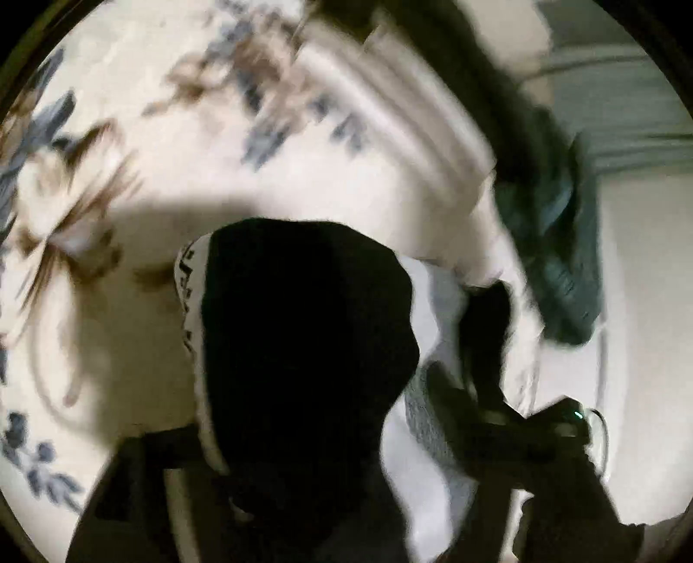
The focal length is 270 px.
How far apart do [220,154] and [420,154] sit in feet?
0.68

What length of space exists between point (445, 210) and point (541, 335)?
2.855 ft

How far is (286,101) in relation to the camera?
0.17 meters

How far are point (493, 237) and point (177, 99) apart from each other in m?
0.54

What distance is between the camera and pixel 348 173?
210 millimetres

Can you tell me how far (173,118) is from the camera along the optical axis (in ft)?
0.38

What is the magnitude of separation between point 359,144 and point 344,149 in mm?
24

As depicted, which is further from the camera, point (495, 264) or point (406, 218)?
point (495, 264)

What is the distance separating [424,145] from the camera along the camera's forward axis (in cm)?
24.4

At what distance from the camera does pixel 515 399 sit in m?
0.58

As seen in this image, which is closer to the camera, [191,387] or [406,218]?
[191,387]

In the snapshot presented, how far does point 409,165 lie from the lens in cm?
26.1

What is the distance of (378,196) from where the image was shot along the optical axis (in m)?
0.24

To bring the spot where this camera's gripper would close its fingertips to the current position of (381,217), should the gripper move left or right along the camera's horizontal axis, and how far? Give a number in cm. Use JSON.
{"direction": "right", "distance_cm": 3.3}

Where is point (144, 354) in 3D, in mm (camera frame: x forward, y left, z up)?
(107, 106, -32)

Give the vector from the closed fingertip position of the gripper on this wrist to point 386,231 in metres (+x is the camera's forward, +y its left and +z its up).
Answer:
(0.109, -0.037, 0.093)

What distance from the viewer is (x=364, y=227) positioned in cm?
22.0

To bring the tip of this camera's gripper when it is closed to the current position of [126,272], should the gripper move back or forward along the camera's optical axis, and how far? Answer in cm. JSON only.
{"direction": "back", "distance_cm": 2.8}

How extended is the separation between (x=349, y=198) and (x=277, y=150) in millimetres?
72

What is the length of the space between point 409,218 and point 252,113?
18.5 cm

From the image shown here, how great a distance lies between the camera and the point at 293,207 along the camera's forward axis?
0.17 metres

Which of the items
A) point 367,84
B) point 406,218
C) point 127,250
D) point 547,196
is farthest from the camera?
point 547,196

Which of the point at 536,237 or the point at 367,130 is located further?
the point at 536,237

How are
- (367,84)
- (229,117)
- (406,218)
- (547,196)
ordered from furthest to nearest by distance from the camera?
(547,196), (406,218), (367,84), (229,117)

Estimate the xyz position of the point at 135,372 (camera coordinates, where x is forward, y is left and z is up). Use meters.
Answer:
(0.103, 0.111, -0.041)

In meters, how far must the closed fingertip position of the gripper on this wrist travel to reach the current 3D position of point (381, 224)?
0.15

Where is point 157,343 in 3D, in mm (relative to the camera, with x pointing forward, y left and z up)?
(113, 100, -26)
